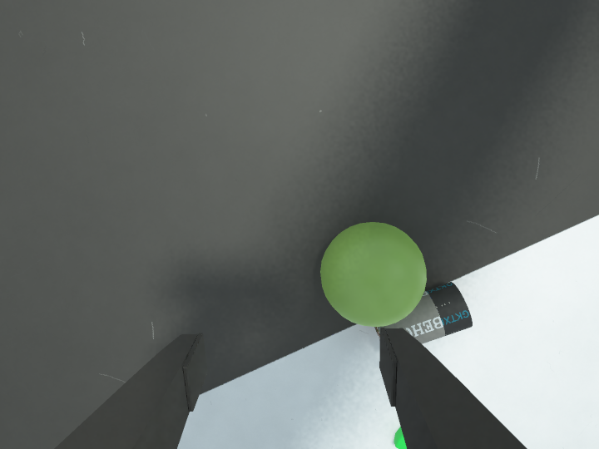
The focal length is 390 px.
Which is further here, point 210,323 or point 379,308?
point 210,323

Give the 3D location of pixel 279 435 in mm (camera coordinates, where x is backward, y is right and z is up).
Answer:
(-320, -17, -172)

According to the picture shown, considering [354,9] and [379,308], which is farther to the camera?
[354,9]

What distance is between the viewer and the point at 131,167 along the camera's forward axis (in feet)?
0.891

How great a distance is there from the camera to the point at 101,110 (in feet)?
0.862

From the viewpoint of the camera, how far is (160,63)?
0.840 ft

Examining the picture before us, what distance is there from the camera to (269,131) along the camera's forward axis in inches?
10.47

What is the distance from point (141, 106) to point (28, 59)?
0.249 ft

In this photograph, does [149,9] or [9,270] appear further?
[9,270]

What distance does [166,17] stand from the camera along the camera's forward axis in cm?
25.0

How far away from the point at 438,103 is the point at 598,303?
19.4 cm

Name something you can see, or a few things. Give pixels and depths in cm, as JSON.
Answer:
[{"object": "battery", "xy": [436, 314], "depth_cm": 26.2}, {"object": "ball", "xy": [373, 274], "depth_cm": 22.1}]

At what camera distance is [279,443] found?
322 mm

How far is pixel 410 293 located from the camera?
226 millimetres

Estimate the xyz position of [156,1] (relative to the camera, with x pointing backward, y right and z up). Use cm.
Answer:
(-24.7, -9.0, 14.0)

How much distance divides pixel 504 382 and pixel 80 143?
0.360 meters

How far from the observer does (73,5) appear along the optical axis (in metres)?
0.248

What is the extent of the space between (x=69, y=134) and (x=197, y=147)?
0.087 m
